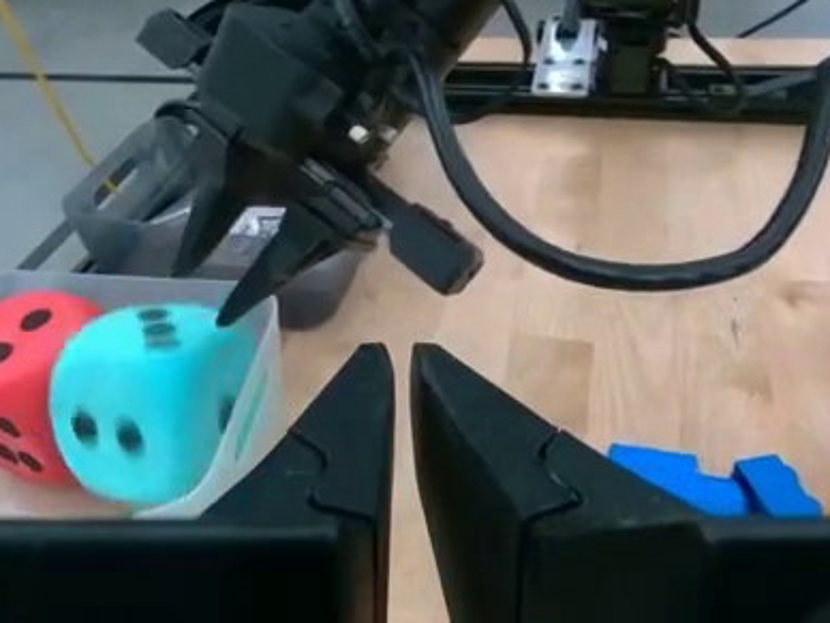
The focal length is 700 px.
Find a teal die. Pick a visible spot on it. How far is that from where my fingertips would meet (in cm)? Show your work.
Where the fingertips would meet: pixel (391, 366), depth ≈ 11.0 cm
Teal die: pixel (152, 367), depth ≈ 31.8 cm
Forward = object depth − fingertip depth = 31.8 − 11.0 = 20.8 cm
Right of the fingertips ≈ -9.0 cm
Down from the fingertips ≈ 3.7 cm
Straight-line distance = √(forward² + right² + down²) = √(20.8² + (-9.0)² + 3.7²) = 23.0 cm
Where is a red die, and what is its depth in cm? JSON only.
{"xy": [1, 356], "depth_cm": 35.7}
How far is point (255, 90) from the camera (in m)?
0.256
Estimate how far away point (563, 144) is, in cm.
59.6
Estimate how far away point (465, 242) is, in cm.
27.1
